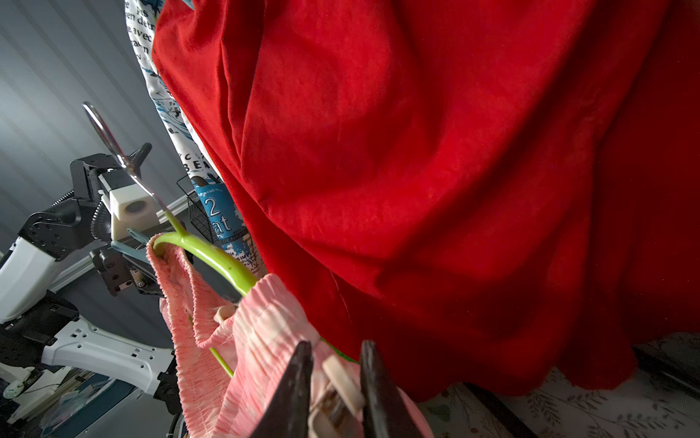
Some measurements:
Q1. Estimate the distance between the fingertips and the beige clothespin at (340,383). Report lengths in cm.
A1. 1.8 centimetres

